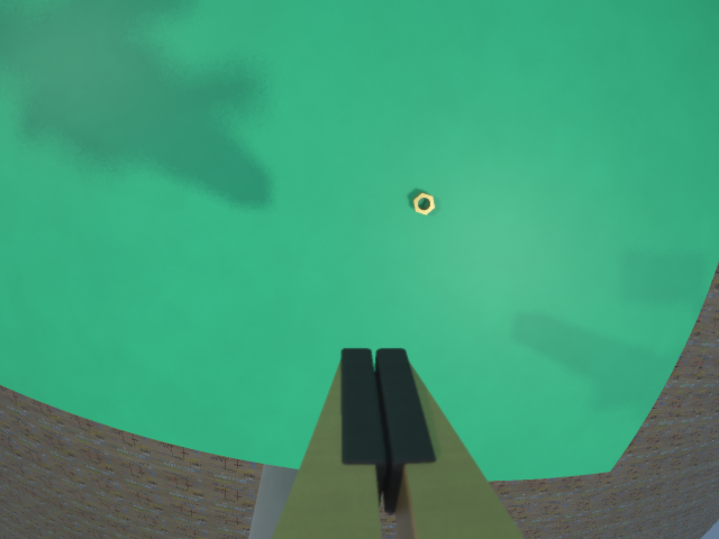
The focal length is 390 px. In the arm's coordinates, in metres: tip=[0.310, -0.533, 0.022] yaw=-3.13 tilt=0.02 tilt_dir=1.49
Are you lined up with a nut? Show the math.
Nut: at (427, 208)
Spot straight below the gripper: (357, 254)
Offset right in the image ≈ 0.034 m
Offset up in the image ≈ 0.026 m
Image right, in the arm's axes = (cos(yaw), sin(yaw)) = (cos(-3.13), sin(-3.13)) = (-1.000, -0.012)
Image up, in the arm's axes = (-sin(yaw), cos(yaw)) = (0.012, -1.000)
Move = offset right * image right + offset up * image up = 0.034 * (-1.000, -0.012) + 0.026 * (0.012, -1.000) = (-0.034, -0.026) m
Goal = tip + move = (0.310, -0.533) + (-0.034, -0.026) = (0.276, -0.559) m
Distance to move = sqrt((-0.034)^2 + (-0.026)^2) = 0.043 m
Lined up (within 0.02 m)? 0.043 >= 0.02, so no
